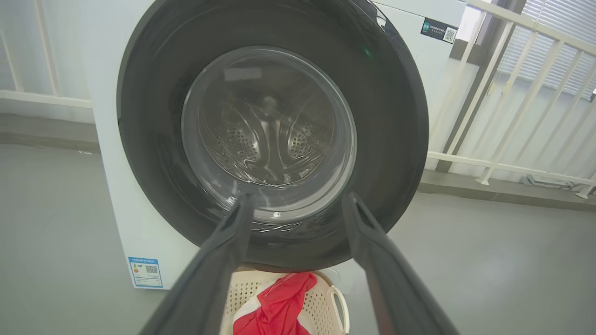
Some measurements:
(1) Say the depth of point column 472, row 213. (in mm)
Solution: 1268 mm, roughly.
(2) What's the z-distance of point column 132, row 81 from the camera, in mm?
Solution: Roughly 327 mm from the viewpoint.
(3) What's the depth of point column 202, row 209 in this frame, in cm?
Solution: The camera is 44.0 cm from point column 202, row 209.
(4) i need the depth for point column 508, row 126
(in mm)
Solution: Roughly 1407 mm.
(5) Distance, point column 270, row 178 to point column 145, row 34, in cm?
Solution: Approximately 31.8 cm.
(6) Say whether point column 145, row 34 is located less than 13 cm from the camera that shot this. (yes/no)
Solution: No.
